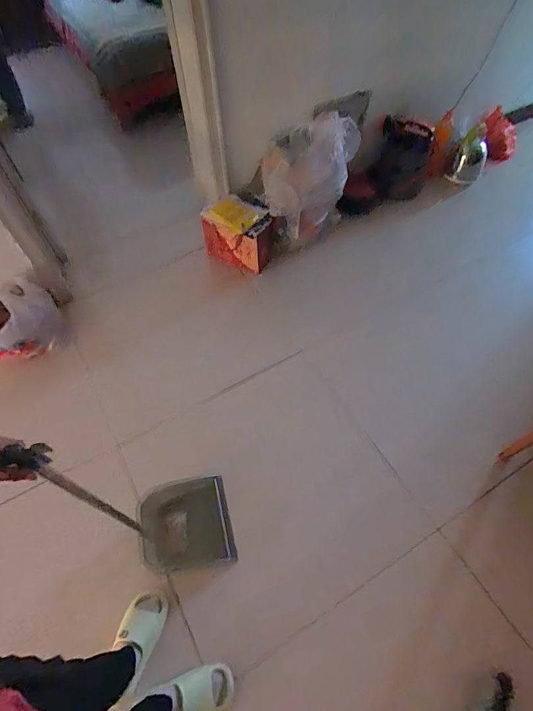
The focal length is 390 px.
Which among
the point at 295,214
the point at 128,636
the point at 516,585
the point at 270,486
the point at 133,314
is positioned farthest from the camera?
the point at 133,314

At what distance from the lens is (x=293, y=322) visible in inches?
70.71

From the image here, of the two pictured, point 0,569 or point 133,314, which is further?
point 133,314

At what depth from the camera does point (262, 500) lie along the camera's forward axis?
4.716 ft

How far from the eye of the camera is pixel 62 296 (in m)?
1.666

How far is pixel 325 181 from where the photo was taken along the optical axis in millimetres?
1523

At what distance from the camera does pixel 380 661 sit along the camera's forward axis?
3.534ft

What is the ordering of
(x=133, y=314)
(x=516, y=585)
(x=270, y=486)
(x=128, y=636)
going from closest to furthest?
1. (x=128, y=636)
2. (x=516, y=585)
3. (x=270, y=486)
4. (x=133, y=314)

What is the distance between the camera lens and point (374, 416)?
2065 mm

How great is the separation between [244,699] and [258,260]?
5.000 ft

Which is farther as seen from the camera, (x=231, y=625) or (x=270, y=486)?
(x=270, y=486)

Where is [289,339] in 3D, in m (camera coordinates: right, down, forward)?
(0.105, -0.073, 1.744)

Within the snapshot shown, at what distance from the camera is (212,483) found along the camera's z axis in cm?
126.6

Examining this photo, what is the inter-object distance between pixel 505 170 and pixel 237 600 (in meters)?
2.093

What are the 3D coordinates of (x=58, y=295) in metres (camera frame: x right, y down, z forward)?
(-0.887, -0.254, 1.656)

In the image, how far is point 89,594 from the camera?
107.1cm

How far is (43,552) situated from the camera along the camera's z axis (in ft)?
3.581

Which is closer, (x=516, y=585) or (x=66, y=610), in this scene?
(x=66, y=610)

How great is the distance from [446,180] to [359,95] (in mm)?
623

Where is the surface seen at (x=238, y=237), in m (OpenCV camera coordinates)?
(-0.118, -0.494, 1.632)

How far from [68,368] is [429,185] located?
6.486 feet

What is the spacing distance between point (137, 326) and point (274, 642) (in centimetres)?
133.9

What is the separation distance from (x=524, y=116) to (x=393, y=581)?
2503 millimetres
